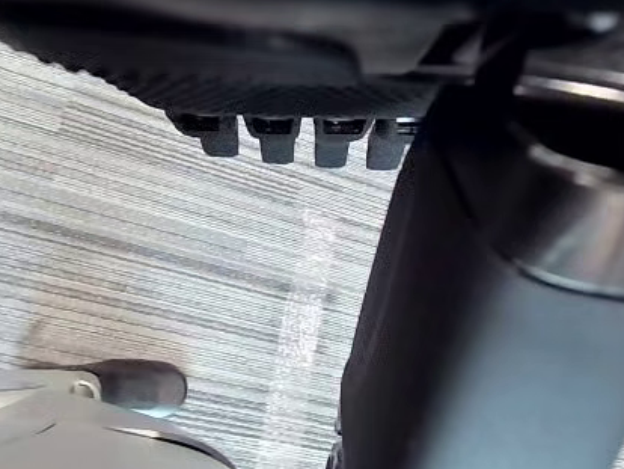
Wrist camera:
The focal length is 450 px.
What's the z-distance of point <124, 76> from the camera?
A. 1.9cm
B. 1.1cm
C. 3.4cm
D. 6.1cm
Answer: D
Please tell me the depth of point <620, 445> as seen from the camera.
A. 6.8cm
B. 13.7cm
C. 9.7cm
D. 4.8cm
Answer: D
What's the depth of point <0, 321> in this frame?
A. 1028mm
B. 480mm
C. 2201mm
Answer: B
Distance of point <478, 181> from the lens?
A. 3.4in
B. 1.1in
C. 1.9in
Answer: C
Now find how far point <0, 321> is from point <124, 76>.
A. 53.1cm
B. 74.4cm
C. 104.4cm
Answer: A
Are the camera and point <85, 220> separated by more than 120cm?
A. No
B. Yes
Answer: A
